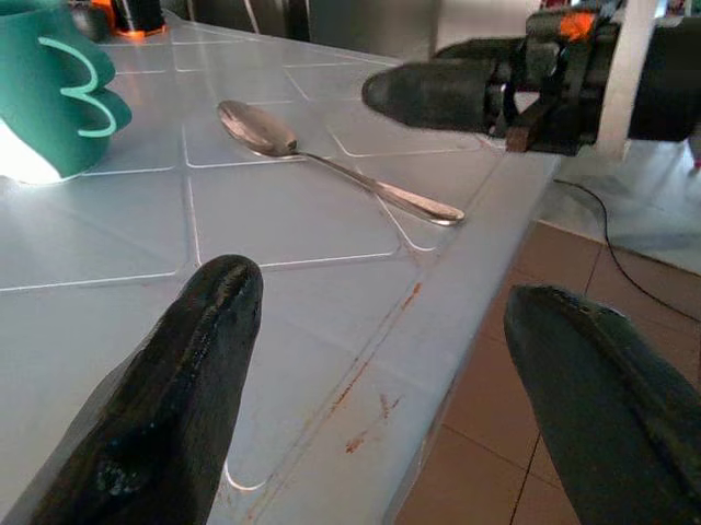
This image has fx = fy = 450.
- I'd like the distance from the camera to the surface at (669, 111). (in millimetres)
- approx. 165 mm
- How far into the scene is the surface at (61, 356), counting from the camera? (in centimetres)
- approx. 18.1 cm
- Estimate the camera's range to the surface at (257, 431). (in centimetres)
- approx. 15.6 cm
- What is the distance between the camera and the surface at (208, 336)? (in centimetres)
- approx. 7.0 cm
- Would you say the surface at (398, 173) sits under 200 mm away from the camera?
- nope
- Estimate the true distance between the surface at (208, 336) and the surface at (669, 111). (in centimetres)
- approx. 18.5 cm
